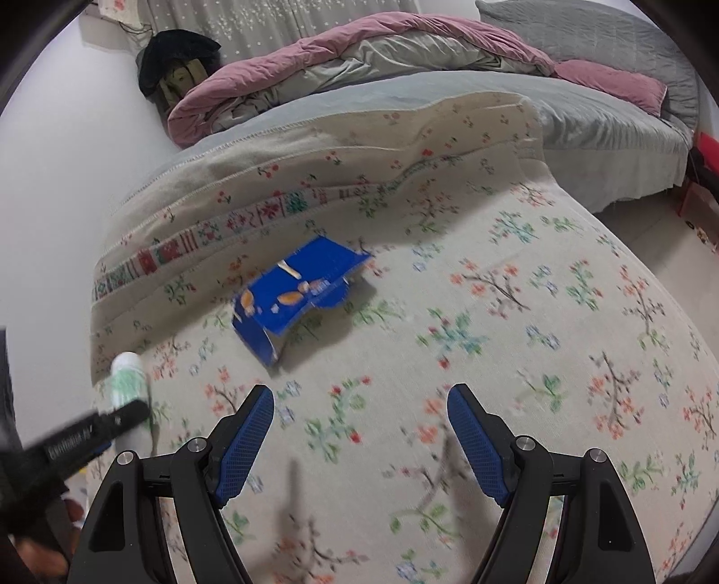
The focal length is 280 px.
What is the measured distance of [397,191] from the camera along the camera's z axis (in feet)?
0.804

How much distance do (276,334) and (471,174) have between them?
0.251m

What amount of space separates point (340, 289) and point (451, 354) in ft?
0.264

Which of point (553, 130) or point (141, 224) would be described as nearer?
point (141, 224)

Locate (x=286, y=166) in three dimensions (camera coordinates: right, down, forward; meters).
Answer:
(-0.061, -0.123, 0.199)

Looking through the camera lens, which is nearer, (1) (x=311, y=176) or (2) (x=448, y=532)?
(2) (x=448, y=532)

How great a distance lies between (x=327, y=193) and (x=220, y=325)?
150 millimetres

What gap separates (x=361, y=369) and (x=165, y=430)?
6.63 inches

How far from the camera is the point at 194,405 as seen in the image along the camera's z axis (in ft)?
0.582

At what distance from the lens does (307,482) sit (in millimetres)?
132

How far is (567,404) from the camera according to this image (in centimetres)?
12.1

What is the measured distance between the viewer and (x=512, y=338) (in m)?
0.155

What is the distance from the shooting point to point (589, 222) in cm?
19.8

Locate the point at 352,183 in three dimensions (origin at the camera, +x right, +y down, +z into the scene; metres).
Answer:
(-0.008, -0.118, 0.226)

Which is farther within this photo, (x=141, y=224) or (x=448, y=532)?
(x=141, y=224)

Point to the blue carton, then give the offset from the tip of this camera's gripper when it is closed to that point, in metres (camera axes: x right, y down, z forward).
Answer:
[296,292], offset (-0.047, -0.053, 0.065)

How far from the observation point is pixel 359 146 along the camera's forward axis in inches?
7.71

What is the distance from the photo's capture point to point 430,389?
150 millimetres
